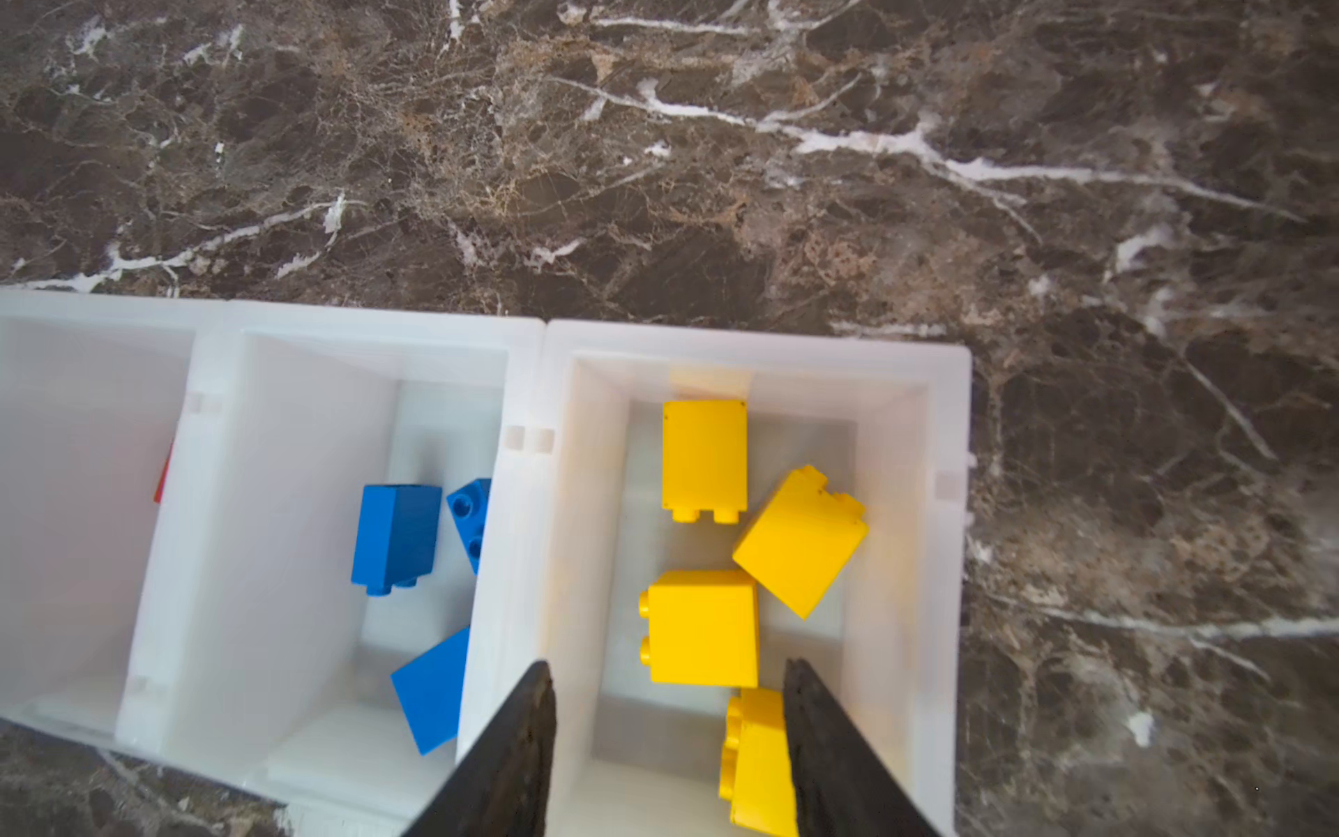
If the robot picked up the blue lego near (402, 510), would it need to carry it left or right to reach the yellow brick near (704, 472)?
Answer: Right
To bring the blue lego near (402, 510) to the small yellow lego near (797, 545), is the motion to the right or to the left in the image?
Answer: Right
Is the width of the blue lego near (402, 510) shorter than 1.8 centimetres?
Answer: No
